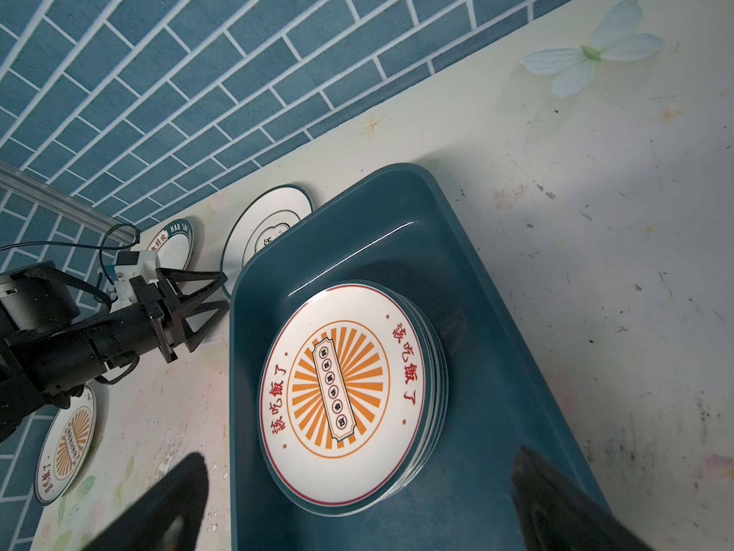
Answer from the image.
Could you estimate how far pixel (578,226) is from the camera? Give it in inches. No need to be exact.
11 inches from the camera.
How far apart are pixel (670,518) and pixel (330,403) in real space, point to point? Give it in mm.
Looks like 229 millimeters.
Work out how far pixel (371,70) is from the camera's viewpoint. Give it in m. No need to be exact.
0.46 meters.
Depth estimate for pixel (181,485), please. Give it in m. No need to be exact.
Depth: 0.08 meters.
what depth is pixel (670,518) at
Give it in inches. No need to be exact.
I'd estimate 7 inches.
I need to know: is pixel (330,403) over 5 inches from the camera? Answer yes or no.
Yes.
